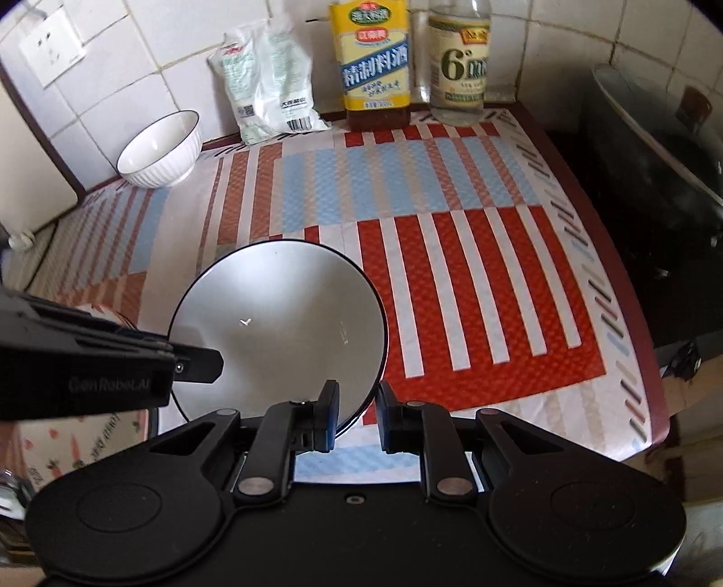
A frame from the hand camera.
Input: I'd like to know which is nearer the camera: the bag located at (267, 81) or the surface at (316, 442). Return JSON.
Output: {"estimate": "surface at (316, 442)"}
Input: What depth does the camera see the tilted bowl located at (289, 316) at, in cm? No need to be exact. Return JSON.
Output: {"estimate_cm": 17}
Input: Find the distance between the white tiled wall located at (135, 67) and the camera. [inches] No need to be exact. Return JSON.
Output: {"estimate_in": 10}
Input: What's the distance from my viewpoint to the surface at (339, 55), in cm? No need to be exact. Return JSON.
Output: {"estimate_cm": 26}
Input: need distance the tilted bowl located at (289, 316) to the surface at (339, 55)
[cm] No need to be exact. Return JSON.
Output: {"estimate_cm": 27}
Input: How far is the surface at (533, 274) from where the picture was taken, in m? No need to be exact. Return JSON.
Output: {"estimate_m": 0.25}
